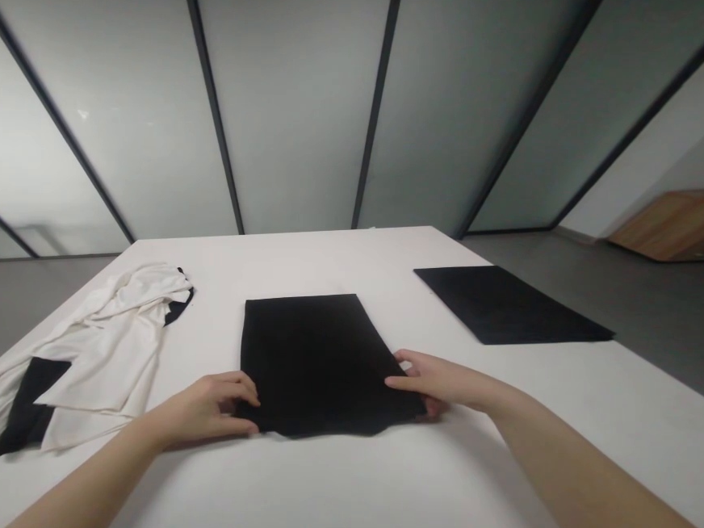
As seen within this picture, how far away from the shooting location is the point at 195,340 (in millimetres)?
451

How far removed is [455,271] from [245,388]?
0.703m

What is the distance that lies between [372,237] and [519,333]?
1.926ft

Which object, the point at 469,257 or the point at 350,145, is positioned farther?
the point at 350,145

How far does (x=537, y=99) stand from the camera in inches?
79.87

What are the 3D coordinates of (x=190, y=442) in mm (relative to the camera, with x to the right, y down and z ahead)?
(-205, 312, 268)

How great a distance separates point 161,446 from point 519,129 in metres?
2.817

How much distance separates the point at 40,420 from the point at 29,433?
20mm

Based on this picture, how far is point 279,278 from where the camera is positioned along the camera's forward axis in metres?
0.675

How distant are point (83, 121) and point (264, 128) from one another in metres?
1.211

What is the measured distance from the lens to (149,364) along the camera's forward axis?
1.232 feet

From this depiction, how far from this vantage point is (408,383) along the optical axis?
41.1 centimetres

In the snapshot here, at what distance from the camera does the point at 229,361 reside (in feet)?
1.350

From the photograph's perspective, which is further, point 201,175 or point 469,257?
point 201,175

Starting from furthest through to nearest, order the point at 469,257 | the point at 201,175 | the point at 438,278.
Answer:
the point at 201,175
the point at 469,257
the point at 438,278

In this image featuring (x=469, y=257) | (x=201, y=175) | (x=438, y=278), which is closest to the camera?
(x=438, y=278)

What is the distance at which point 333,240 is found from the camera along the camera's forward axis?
3.187 feet

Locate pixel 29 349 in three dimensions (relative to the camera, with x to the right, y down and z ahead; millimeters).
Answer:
(-628, 225, 327)

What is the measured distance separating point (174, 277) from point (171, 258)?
19.5 cm

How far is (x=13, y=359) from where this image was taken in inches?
12.18

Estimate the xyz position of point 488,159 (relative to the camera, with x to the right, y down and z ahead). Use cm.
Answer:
(96.2, -104.8, 234.9)

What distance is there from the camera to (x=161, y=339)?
0.432m
